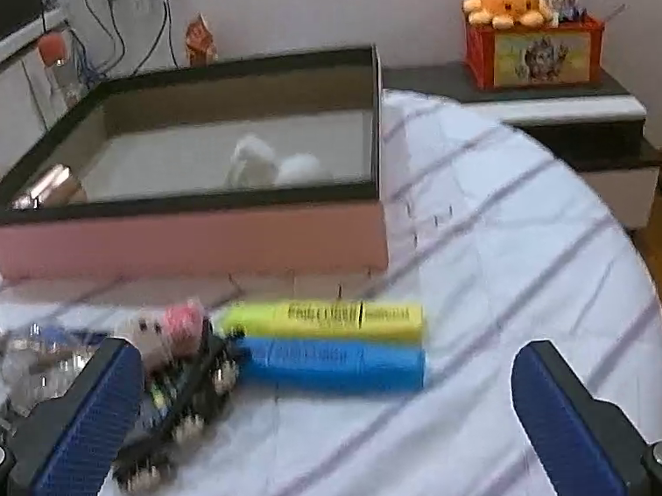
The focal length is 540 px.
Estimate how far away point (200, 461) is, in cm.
21.3
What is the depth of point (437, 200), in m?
0.354
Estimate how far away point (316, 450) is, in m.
0.213
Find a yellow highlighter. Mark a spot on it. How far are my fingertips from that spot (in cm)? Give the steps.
Where the fingertips would meet: at (328, 354), depth ≈ 12.9 cm
Yellow highlighter: at (264, 317), depth ≈ 26.8 cm
Ahead = object depth − fingertip depth = 26.8 − 12.9 = 13.9 cm
Right of the fingertips ≈ -3.1 cm
Down from the fingertips ≈ 2.0 cm
Total distance = √(ahead² + right² + down²) = √(13.9² + (-3.1)² + 2.0²) = 14.4 cm
